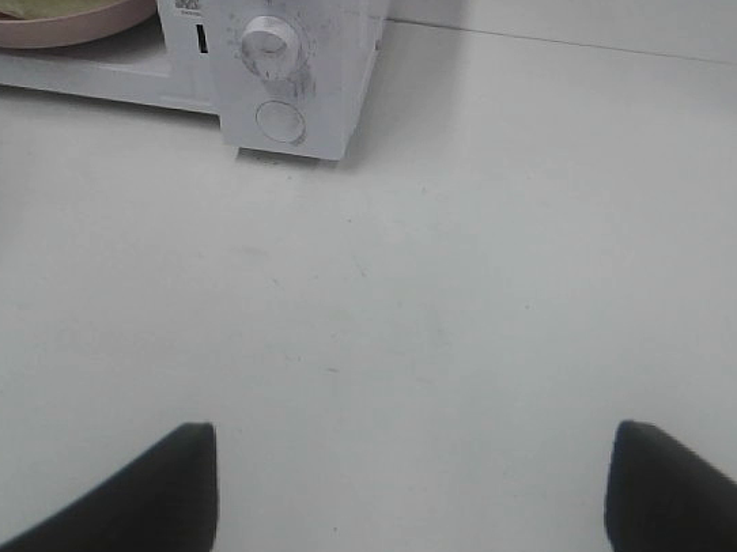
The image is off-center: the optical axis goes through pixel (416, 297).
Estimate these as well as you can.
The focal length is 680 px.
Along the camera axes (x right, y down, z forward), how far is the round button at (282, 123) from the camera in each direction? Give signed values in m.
-0.098, -0.125, 0.496
